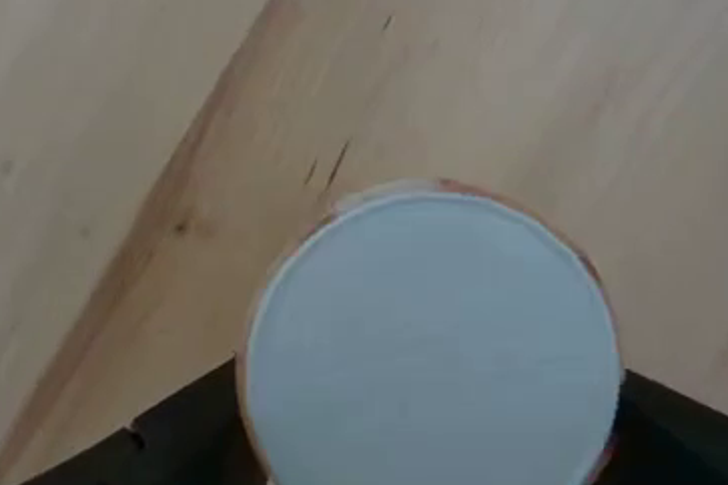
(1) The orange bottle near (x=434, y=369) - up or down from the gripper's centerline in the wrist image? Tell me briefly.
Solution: Camera frame says up.
